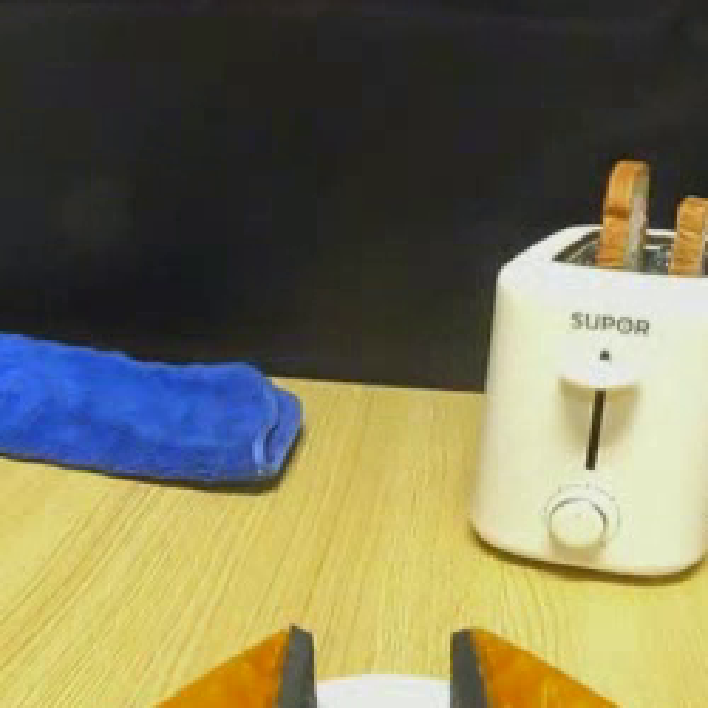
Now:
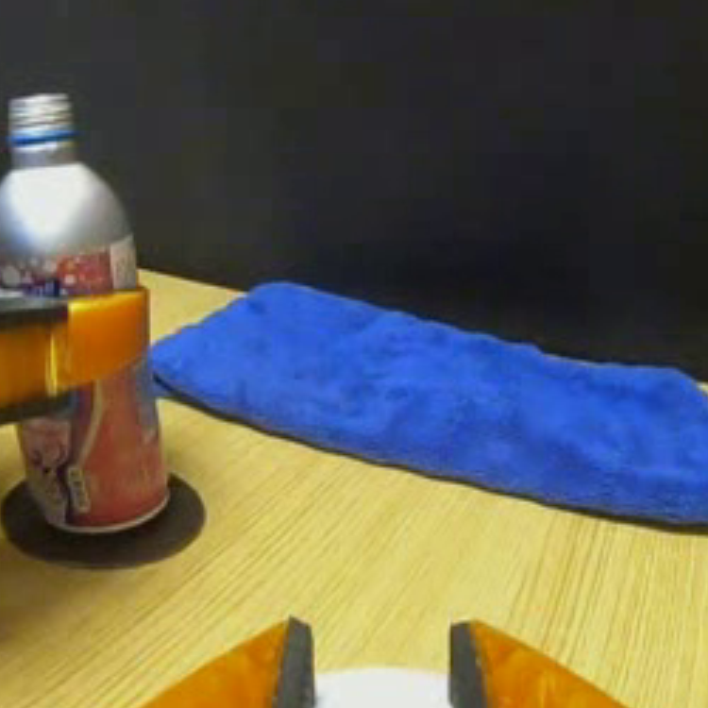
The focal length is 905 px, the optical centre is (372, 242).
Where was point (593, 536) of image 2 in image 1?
[142, 498]
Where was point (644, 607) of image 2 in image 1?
[165, 553]
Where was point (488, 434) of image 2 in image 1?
[62, 421]
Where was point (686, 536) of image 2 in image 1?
[224, 494]
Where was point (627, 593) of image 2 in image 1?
[154, 542]
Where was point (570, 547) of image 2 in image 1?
[119, 508]
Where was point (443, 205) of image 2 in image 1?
[40, 239]
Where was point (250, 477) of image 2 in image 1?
out of view
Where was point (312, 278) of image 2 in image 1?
out of view
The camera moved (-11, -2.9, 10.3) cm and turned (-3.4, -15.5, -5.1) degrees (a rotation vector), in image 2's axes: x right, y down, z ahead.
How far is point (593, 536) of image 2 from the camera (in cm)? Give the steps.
In image 1: (142, 498)
Lens distortion: too large to triangulate
Estimated depth ≈ 38.9 cm
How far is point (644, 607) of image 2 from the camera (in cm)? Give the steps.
In image 1: (165, 553)
Lens distortion: too large to triangulate
Estimated depth ≈ 33.2 cm
